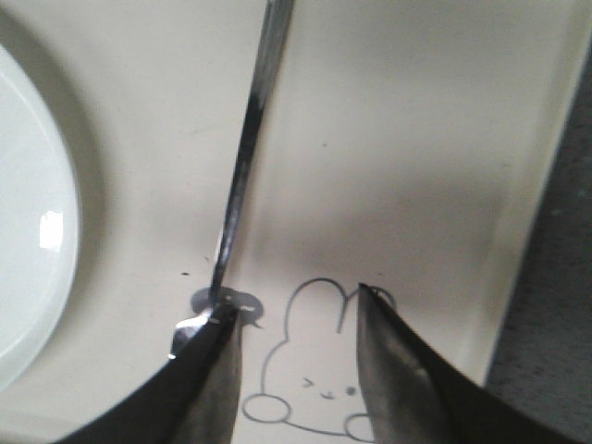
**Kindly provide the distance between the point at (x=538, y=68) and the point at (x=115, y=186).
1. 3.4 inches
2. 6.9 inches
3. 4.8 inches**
2

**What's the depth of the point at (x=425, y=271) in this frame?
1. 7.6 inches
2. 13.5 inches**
1

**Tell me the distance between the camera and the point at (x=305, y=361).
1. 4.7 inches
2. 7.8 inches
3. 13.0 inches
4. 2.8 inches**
2

